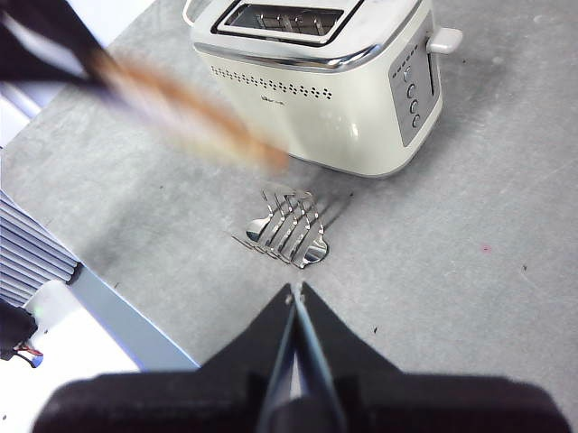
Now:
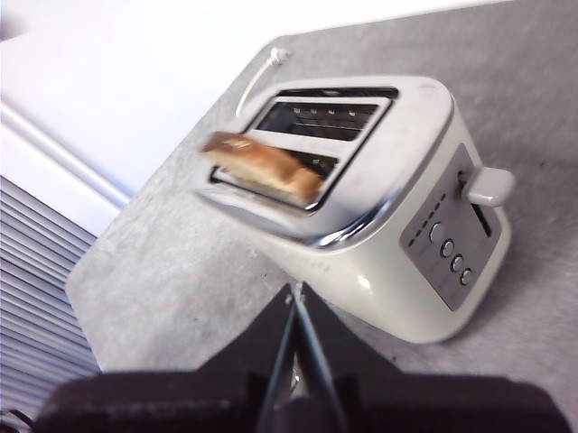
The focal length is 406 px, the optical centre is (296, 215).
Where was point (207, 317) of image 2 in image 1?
[174, 185]
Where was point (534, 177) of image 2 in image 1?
[457, 70]
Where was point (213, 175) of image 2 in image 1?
[217, 26]
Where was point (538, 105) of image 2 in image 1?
[462, 21]
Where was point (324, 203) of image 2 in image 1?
[335, 37]
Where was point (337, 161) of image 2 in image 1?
[343, 10]
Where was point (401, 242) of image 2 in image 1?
[389, 71]
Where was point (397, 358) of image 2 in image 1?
[354, 195]
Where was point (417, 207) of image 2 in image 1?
[402, 47]
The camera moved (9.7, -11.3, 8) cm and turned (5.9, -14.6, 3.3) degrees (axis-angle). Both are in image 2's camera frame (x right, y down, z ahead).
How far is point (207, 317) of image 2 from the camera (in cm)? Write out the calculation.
Same point in image 1: (174, 185)
Lens distortion: small
Without the rotation = (174, 185) rotated by (-5.9, 14.6, -3.3) degrees = (281, 231)
Shift in y = 231 − 317 = -86 px
Pixels from centre = 231 − 215 = 16 px
Depth = (focal length × move down − pixels from centre × move ahead) ÷ shift = (406 × (-11.3) − 16 × 8) ÷ (-86) = (-4587.8 − 128) ÷ (-86) = -4715.8 ÷ (-86) = 54.8 cm
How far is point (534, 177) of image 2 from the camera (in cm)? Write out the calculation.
Same point in image 1: (457, 70)
Lens distortion: small
Without the rotation = (457, 70) rotated by (-5.9, 14.6, -3.3) degrees = (576, 85)
Shift in y = 85 − 177 = -92 px
Pixels from centre = 85 − 215 = -130 px
Depth = (focal length × move down − pixels from centre × move ahead) ÷ shift = (406 × (-11.3) − (-130) × 8) ÷ (-92) = (-4587.8 − (-1040)) ÷ (-92) = -3547.8 ÷ (-92) = 38.6 cm
